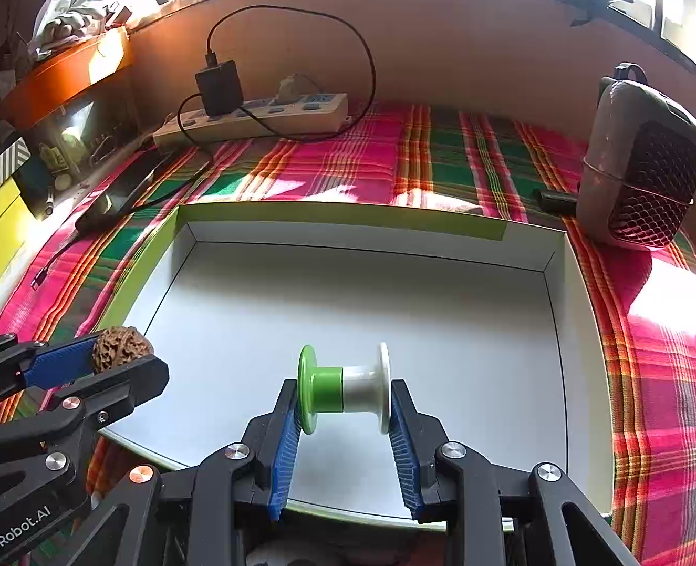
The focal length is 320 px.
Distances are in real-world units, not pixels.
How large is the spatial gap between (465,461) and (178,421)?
0.13 meters

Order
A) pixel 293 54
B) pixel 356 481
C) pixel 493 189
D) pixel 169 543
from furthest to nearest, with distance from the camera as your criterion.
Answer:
pixel 293 54 → pixel 493 189 → pixel 356 481 → pixel 169 543

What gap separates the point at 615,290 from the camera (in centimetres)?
16.9

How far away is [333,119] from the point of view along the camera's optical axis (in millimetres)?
309

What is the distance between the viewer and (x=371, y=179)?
252mm

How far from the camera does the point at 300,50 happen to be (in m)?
0.36

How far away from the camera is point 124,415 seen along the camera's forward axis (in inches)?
3.54

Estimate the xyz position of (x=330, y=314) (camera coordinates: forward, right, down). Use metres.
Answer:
(0.167, -0.009, 0.016)

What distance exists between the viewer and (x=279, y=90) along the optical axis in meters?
0.33

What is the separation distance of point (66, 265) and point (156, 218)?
0.11 meters

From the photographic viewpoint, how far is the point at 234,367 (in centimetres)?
15.0

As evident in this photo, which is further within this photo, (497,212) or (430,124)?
(430,124)

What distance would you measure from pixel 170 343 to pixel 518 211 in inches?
10.07

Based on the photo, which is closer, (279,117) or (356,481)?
(356,481)

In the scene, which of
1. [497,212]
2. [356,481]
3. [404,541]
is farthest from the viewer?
[497,212]

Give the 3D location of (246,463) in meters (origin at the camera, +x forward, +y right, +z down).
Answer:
(0.069, -0.026, 0.045)

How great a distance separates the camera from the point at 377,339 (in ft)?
0.51

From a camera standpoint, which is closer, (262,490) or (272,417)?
(262,490)

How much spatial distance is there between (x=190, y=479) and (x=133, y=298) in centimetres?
12.9

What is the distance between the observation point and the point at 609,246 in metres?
0.20

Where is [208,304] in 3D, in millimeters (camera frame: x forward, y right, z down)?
(177, -81, 11)

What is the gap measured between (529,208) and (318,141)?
0.21m

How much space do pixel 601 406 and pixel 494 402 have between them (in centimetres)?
5.2
